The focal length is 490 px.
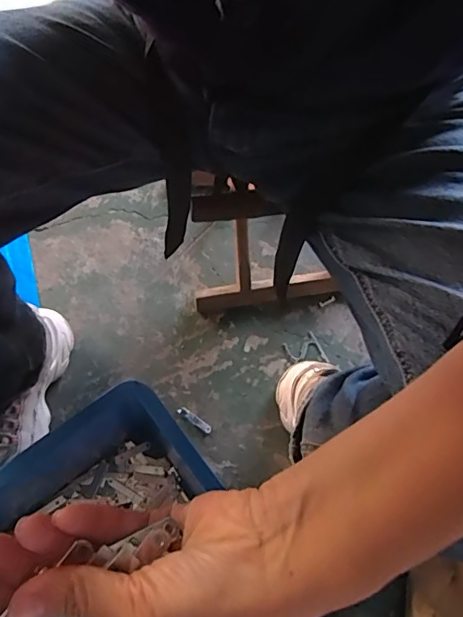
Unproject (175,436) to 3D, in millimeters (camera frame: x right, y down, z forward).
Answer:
(-54, 122, 463)

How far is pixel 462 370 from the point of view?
0.706ft

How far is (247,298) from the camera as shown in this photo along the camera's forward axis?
726 millimetres

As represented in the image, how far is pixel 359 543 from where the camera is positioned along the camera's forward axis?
0.612 feet

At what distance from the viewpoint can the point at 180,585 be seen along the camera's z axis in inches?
6.89

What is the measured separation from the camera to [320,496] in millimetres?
194

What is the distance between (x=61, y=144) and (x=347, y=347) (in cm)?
52.1

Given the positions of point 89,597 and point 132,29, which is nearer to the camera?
point 89,597

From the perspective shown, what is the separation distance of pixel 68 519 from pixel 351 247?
0.265 meters

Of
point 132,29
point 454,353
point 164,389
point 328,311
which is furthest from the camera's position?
point 328,311

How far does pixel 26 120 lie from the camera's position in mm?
323

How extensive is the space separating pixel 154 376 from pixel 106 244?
0.227 metres

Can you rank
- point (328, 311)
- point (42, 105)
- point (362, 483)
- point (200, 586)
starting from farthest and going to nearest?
point (328, 311) → point (42, 105) → point (362, 483) → point (200, 586)

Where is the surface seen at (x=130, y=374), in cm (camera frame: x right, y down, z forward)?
(-14.4, 9.4, 68.4)

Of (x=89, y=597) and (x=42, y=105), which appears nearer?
(x=89, y=597)

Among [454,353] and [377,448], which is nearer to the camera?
[377,448]

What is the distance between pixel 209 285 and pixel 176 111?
1.223ft

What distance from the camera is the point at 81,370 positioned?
680 millimetres

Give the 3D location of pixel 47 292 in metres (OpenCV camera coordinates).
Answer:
(-0.281, -0.024, 0.719)

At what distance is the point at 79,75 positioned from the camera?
0.350m

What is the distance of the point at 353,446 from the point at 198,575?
79mm

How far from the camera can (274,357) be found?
72.2 centimetres

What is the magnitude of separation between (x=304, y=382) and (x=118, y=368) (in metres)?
0.258
